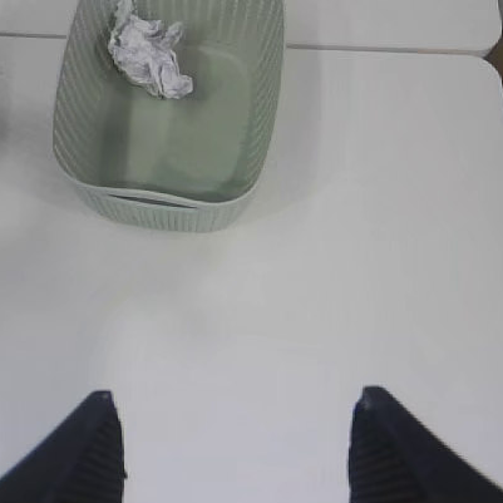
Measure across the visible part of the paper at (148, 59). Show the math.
Real span ≈ 5.4 cm
Edge pixels: (137, 84), (164, 28)
Span in pixels = √((164 − 137)² + (84 − 28)²) = 62 px
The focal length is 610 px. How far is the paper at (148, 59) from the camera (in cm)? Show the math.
Distance from the camera = focal length × real span / span in pixels = 610 × 5.4 / 62 = 53.1 cm
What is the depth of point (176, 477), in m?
0.448
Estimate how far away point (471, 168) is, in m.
0.542
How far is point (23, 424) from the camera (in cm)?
45.0
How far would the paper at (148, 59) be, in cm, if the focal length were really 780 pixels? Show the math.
Distance from the camera = focal length × real span / span in pixels = 780 × 5.4 / 62 = 67.9 cm
